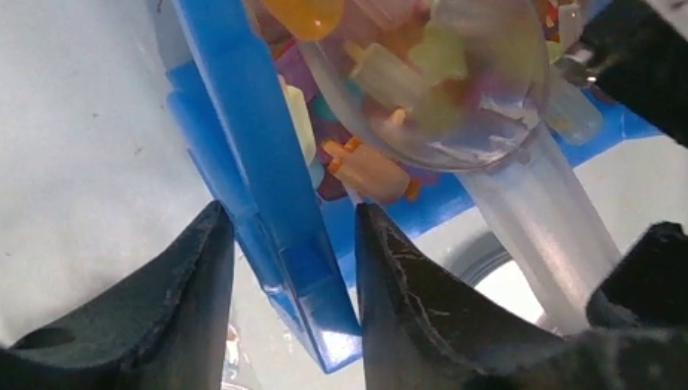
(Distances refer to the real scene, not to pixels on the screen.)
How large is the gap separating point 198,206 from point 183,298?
0.15 metres

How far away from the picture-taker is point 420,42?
15.4 cm

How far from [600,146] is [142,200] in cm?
16.3

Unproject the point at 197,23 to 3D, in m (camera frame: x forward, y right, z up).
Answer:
(0.096, -0.023, 0.027)

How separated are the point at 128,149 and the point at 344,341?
0.12m

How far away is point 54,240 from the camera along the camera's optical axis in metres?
0.22

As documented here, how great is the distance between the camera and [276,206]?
0.386 ft

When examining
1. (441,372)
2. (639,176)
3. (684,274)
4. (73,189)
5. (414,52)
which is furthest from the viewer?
(639,176)

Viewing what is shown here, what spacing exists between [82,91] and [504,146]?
13.2 centimetres

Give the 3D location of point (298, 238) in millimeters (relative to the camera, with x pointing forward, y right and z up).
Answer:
(123, -9, -8)

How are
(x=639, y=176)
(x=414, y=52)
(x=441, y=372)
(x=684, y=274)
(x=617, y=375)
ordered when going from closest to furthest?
(x=617, y=375), (x=441, y=372), (x=684, y=274), (x=414, y=52), (x=639, y=176)

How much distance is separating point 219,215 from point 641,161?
0.28m

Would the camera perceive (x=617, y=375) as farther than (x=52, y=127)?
No

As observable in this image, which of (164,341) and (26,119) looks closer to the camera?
(164,341)

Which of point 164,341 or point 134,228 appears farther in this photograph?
point 134,228

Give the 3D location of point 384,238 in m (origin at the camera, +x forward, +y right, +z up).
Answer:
(0.118, 0.007, -0.008)

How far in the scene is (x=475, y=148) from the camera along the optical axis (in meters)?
0.16

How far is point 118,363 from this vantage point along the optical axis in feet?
0.20

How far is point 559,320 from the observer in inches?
7.71

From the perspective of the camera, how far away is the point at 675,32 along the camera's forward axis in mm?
71

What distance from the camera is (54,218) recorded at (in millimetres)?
216

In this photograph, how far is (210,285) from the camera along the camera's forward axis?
0.11 m

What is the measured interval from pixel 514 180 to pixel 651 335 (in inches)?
5.50
